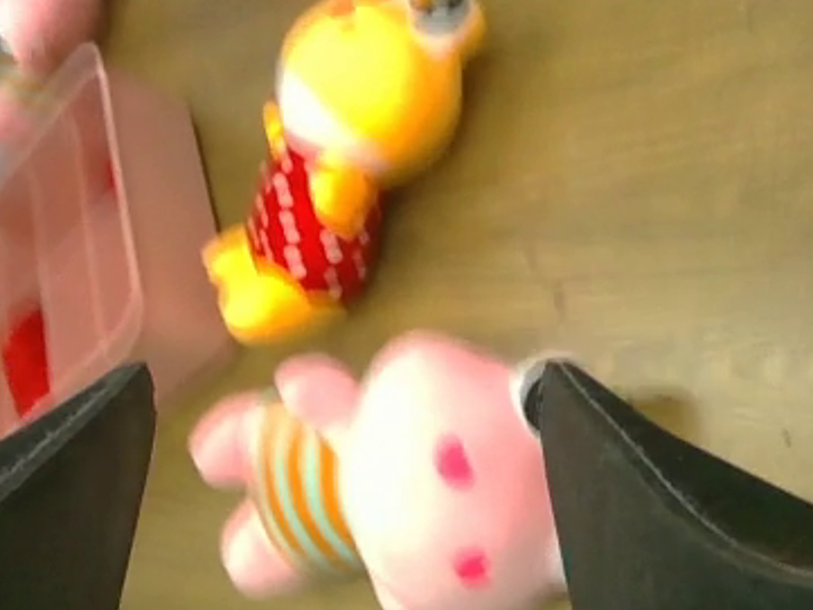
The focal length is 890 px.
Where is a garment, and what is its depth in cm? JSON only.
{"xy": [325, 259], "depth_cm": 45.0}
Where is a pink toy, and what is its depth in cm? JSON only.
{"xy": [401, 478], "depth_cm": 33.7}
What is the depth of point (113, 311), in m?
0.568
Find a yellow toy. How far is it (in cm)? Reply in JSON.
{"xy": [361, 113], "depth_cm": 41.8}
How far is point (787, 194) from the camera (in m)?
0.350
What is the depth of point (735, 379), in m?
0.346
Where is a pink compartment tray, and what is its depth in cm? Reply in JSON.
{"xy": [66, 275], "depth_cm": 61.0}
